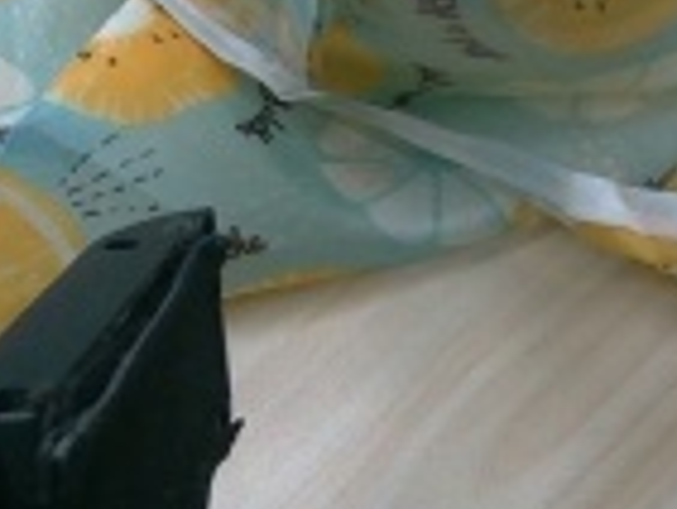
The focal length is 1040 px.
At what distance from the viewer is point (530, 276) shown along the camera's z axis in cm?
18.7

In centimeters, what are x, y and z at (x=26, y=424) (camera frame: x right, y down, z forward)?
(-1.9, 1.1, 6.9)

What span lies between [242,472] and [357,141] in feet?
0.20

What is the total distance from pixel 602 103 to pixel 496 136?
0.062ft

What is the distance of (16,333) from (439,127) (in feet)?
0.36

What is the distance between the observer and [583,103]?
0.17 meters

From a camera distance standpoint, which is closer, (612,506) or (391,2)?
(391,2)

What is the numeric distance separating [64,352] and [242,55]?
4.72 inches

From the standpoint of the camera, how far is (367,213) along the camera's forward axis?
183mm

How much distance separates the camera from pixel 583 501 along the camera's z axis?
6.58 inches

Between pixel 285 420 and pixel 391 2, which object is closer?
pixel 391 2

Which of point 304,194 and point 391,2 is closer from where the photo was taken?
point 391,2

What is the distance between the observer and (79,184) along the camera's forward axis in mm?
177

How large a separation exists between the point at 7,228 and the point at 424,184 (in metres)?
0.07

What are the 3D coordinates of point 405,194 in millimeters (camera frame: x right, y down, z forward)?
(13, -11, 185)

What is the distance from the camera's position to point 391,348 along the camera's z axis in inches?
7.24

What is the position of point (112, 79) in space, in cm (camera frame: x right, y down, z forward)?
(-3.7, -3.0, 18.1)

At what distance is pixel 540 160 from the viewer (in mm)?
175

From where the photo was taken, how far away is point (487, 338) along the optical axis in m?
0.18

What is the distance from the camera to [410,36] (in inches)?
5.83
